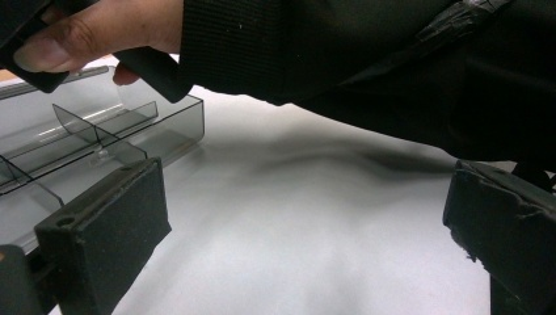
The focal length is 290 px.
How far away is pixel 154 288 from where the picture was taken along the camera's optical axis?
15.5 centimetres

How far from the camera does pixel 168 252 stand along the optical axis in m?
0.173

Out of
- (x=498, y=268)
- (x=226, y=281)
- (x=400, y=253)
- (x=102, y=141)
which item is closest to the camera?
(x=498, y=268)

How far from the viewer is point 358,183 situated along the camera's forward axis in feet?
0.802

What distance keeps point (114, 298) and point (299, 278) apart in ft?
0.392

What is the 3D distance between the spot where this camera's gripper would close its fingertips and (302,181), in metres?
0.127

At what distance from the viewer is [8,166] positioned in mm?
194

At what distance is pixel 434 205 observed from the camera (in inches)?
9.10

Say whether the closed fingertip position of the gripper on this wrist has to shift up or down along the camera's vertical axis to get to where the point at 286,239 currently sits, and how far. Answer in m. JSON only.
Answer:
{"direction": "down", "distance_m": 0.047}

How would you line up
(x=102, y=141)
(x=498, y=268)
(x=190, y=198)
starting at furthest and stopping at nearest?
(x=102, y=141) → (x=190, y=198) → (x=498, y=268)

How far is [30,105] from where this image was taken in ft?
0.783

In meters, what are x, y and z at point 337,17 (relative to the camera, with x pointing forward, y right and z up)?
(0.175, 0.037, 0.086)

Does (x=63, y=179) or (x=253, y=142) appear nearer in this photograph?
(x=63, y=179)

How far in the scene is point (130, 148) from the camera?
0.195 m

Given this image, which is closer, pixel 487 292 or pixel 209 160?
pixel 487 292

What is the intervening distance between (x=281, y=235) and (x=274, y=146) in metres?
0.106

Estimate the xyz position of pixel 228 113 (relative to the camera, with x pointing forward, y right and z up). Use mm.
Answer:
(322, -56, 50)

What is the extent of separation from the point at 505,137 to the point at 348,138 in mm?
132

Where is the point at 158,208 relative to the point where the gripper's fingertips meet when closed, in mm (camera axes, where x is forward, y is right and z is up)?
(-29, -45, -7)

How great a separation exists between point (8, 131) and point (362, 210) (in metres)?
0.292

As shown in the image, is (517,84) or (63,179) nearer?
(63,179)

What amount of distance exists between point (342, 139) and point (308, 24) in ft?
0.494

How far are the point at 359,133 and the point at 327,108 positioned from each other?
0.282 ft

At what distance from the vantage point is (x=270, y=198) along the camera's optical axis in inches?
8.62

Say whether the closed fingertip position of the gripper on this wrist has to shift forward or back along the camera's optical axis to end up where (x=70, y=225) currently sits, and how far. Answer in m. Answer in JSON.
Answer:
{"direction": "back", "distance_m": 0.057}

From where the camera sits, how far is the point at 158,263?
167mm

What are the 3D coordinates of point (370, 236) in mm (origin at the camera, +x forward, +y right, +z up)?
(199, 64, -55)
